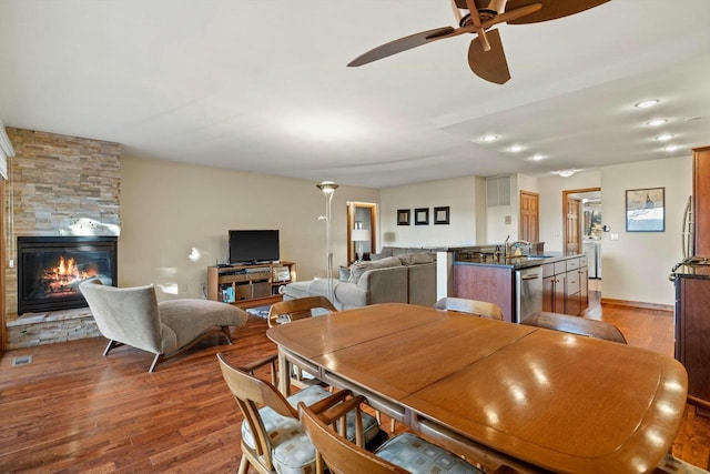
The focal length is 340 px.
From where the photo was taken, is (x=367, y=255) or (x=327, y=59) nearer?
(x=327, y=59)

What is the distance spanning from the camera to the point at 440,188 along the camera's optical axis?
758 centimetres

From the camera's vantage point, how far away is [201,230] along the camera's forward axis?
19.4 ft

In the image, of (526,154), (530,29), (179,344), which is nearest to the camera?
(530,29)

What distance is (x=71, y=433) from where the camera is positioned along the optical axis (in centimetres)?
216

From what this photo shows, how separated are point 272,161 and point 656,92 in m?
4.66

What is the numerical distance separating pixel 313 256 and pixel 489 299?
4.43 meters

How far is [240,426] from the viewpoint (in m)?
2.22

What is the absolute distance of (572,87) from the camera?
268cm

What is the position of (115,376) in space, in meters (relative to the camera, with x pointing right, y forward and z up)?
(-2.13, 3.02, -1.25)

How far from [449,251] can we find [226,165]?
4056 millimetres

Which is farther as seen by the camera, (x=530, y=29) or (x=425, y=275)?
(x=425, y=275)

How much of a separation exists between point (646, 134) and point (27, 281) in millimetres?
7494

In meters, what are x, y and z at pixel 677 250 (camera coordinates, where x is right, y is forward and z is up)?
(4.85, 5.09, -0.20)

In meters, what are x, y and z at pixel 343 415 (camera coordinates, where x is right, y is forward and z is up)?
(-0.04, 1.15, -0.61)

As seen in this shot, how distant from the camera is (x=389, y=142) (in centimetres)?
445

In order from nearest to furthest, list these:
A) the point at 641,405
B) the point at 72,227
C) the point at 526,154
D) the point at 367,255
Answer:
the point at 641,405
the point at 72,227
the point at 526,154
the point at 367,255

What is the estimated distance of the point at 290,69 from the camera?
8.19 feet

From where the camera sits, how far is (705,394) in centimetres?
229

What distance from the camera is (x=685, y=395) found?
102 cm

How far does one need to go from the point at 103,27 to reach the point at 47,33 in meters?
0.41

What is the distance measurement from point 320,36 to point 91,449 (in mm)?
2845

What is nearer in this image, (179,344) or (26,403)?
(26,403)
